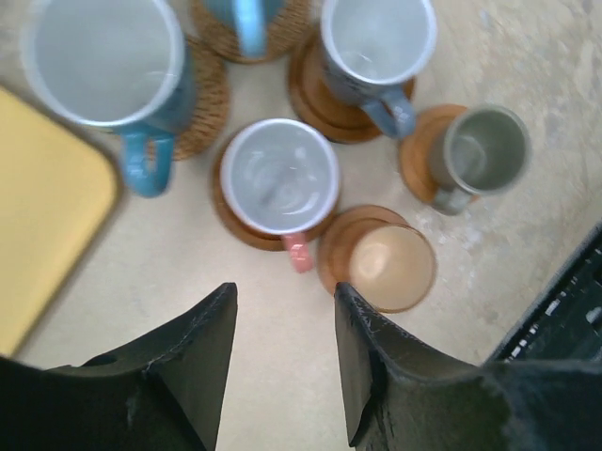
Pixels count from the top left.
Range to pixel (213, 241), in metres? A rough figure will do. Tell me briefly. Maybe 0.31 m.
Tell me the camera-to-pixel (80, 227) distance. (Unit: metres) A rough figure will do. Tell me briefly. Somewhere near 0.30 m.
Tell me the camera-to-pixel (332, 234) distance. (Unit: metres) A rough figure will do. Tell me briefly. Roughly 0.31 m.
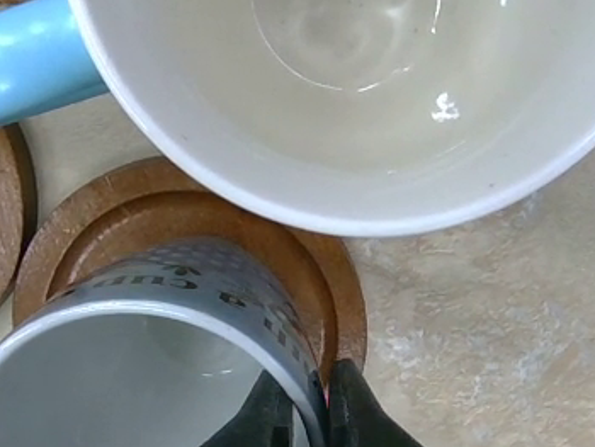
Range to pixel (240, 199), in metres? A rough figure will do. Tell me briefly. Maybe 0.09 m.
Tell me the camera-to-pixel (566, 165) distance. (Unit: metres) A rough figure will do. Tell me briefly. Somewhere near 0.09 m.
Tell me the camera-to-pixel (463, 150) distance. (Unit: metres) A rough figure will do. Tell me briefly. Roughly 0.11 m.
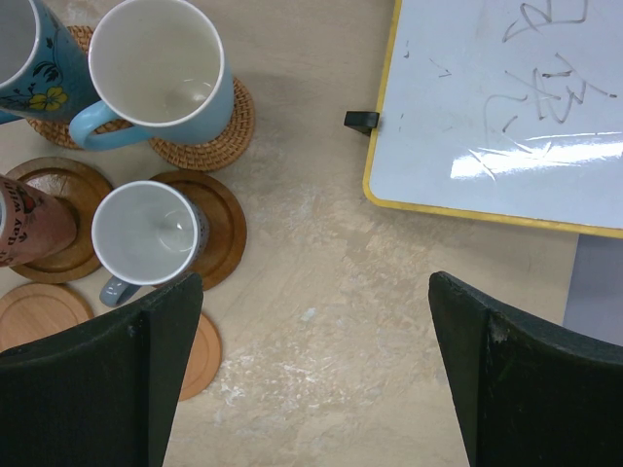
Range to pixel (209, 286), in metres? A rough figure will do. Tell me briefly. Maybe 0.34 m.
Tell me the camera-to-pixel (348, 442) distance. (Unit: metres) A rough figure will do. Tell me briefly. Somewhere near 0.36 m.
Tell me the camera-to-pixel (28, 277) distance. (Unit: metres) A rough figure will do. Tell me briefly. Roughly 0.33 m.
